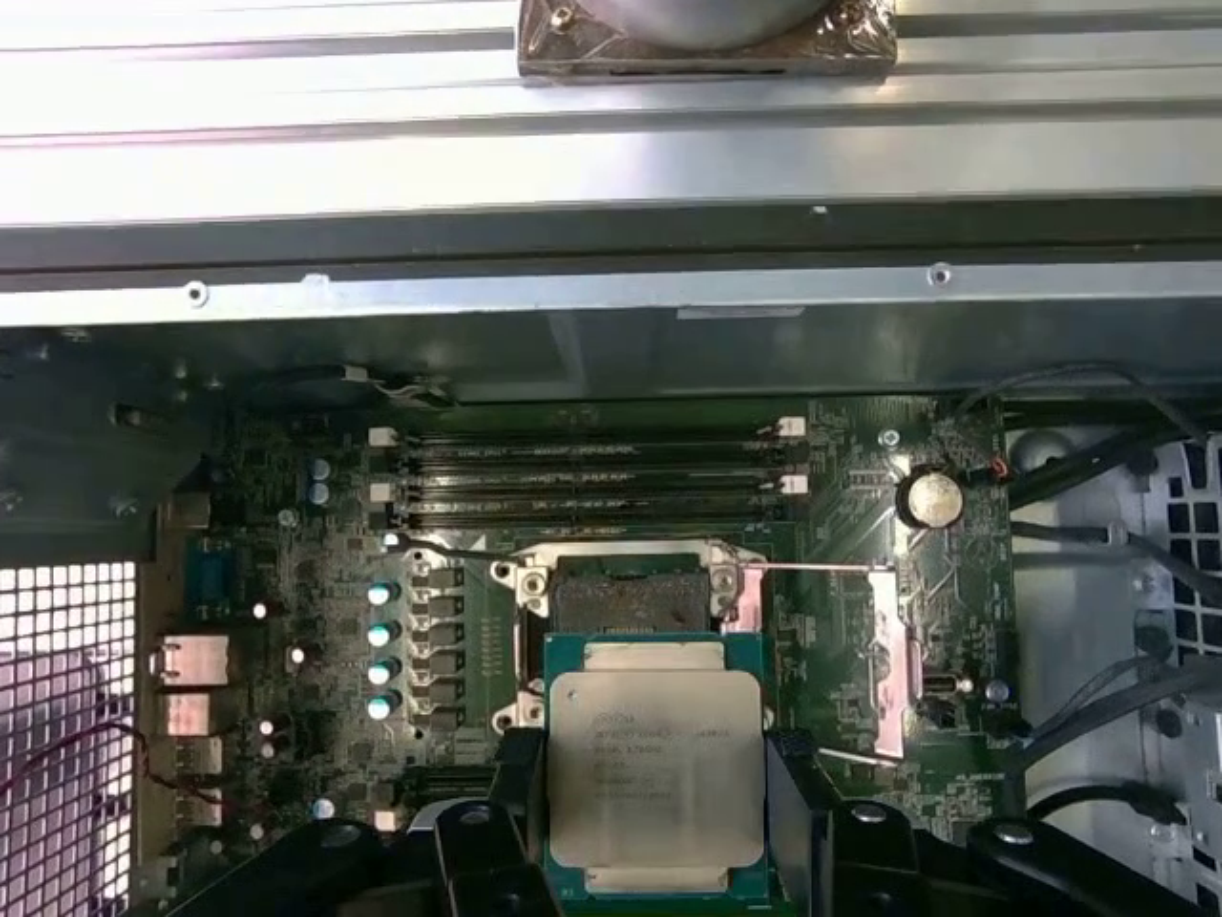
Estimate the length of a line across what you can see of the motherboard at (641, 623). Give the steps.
Physical size ≈ 30.1 cm
Endpoints: (167, 637), (1012, 613)
Size in the image = sqrt((1012 - 167)^2 + (637 - 613)^2) = 845 px
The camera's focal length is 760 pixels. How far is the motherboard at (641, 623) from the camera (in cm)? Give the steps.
Depth = focal length * physical size / size in the image = 760 * 30.1 / 845 = 27.1 cm
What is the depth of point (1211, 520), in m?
0.264
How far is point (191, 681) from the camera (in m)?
0.255
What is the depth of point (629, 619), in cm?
27.9
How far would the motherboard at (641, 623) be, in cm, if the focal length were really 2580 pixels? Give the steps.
Depth = focal length * physical size / size in the image = 2580 * 30.1 / 845 = 91.9 cm
